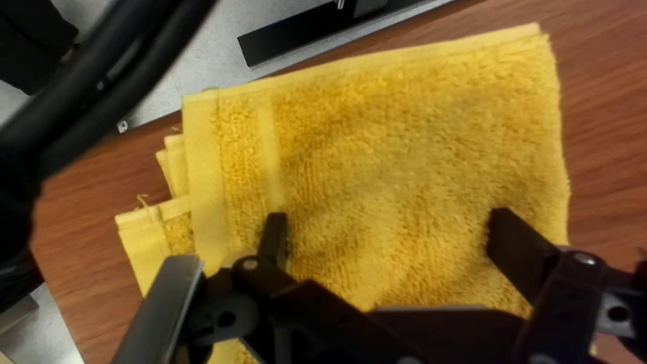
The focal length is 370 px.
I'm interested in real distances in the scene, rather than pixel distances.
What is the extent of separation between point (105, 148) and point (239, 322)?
113mm

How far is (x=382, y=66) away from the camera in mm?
153

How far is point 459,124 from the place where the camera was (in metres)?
0.154

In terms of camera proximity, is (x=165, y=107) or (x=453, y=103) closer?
(x=453, y=103)

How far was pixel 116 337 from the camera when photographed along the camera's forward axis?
0.597 feet

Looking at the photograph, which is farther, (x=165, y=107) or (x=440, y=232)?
(x=165, y=107)

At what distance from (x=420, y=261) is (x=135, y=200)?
132 millimetres

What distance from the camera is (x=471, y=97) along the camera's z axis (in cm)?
15.3

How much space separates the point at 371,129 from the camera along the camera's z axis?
15.4 centimetres

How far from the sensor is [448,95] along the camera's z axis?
0.153 m

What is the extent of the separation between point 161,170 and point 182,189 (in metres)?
0.017

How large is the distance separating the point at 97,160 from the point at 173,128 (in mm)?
38

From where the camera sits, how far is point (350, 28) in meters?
0.891

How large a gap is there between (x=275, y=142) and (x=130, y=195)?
75mm

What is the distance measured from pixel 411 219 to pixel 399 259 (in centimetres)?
1.8

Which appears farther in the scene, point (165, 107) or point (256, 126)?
point (165, 107)

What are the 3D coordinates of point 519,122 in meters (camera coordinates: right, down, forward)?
(0.080, -0.025, 0.154)

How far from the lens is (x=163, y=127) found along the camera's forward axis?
0.168 metres

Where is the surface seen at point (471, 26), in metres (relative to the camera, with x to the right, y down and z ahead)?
(0.062, -0.067, 0.157)

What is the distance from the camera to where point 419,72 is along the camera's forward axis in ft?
0.498

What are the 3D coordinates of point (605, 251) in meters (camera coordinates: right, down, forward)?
(0.127, 0.031, 0.168)
